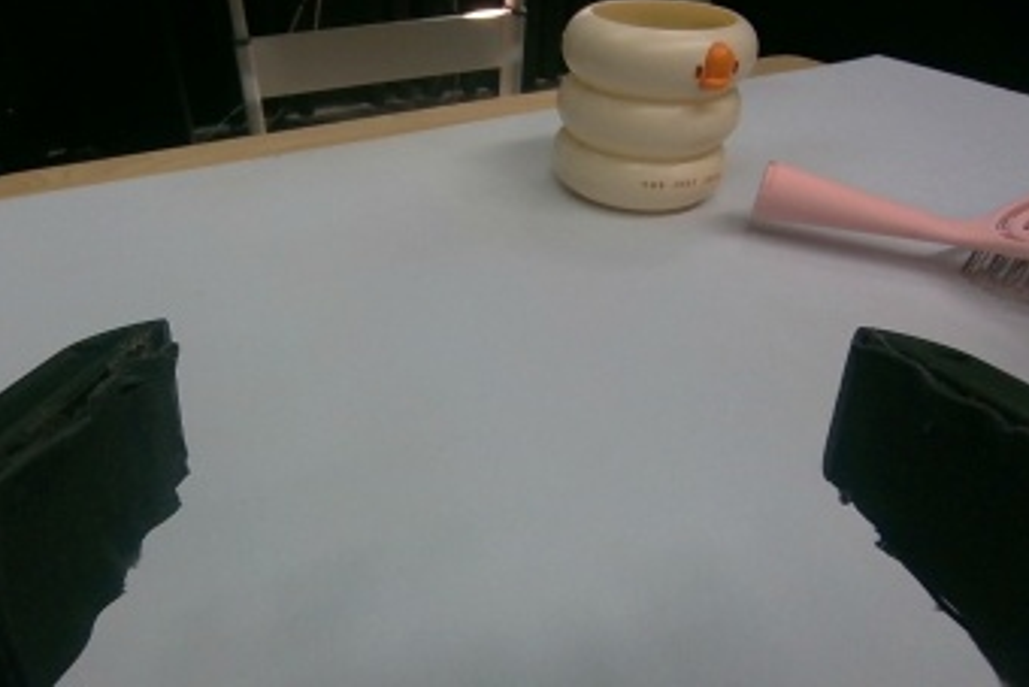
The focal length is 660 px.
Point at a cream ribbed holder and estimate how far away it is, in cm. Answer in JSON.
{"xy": [658, 52], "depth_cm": 32.5}
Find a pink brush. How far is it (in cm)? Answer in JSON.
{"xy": [1024, 240], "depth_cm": 30.0}
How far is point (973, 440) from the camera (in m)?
0.068
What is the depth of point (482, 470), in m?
0.228
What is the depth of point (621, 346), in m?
0.282
